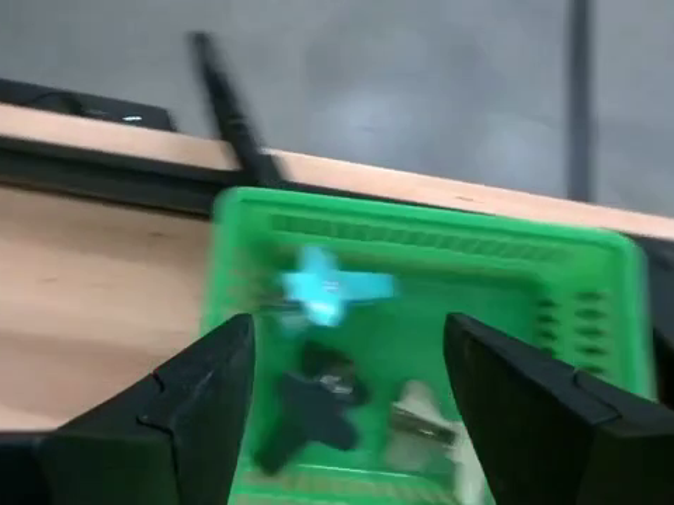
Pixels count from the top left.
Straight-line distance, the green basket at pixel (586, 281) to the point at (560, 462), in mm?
141 mm
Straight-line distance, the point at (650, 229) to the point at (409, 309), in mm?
128 mm
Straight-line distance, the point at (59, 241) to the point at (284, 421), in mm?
135 mm
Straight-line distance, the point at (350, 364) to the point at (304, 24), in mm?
986 mm
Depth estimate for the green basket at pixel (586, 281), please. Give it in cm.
19 cm
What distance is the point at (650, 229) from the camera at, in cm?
23 cm
